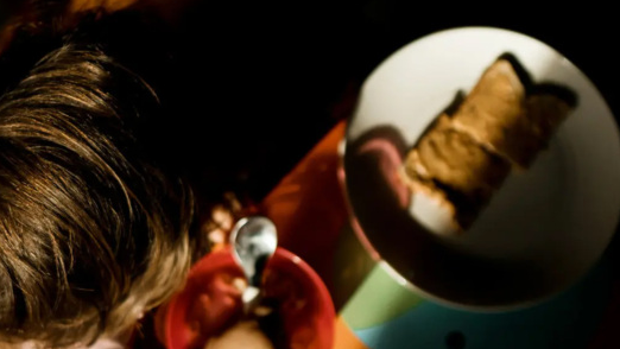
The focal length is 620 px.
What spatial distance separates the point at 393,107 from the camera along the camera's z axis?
2.10ft

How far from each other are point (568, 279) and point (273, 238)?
0.27m

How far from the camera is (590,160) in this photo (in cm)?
63

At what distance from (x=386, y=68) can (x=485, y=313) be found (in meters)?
0.26

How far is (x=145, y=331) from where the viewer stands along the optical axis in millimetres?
698

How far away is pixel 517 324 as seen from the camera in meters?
0.61

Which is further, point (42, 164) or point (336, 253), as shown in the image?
point (336, 253)

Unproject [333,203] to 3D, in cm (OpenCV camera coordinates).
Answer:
(2, 3, 65)

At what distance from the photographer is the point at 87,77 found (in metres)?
0.59

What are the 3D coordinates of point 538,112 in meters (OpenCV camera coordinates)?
(0.21, -0.06, 0.62)

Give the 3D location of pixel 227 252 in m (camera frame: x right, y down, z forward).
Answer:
(-0.08, 0.08, 0.62)

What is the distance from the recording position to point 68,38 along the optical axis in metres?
0.63

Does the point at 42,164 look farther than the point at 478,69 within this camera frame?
No

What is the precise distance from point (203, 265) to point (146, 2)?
358 mm

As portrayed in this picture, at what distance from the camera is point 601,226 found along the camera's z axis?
61 centimetres

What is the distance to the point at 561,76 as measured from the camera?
2.09 ft

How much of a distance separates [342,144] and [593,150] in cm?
24

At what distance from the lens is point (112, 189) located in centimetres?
57

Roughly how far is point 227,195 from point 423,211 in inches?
9.7

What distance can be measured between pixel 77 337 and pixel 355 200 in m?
0.31
